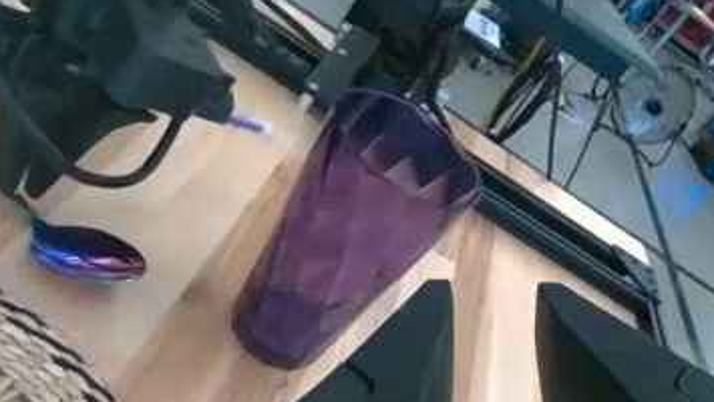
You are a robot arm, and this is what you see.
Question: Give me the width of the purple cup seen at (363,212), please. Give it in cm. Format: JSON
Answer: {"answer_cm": 7}

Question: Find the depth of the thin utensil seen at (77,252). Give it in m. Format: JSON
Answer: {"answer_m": 0.34}

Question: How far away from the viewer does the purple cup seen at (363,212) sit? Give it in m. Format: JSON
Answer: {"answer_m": 0.31}

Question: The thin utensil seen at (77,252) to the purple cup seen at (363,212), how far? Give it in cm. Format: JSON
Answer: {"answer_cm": 16}

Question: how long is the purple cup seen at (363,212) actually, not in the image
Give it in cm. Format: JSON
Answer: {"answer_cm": 17}

